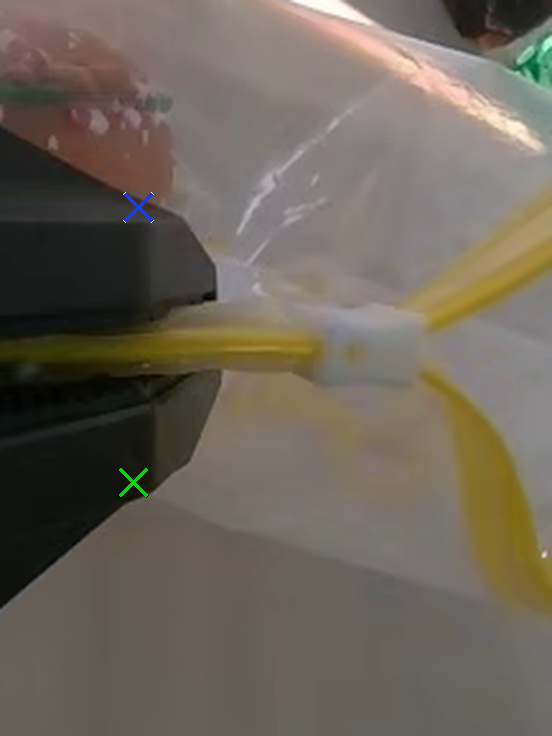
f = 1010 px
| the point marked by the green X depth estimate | 8cm. |
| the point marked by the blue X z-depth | 8cm. |
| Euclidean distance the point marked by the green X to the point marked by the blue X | 2cm. |
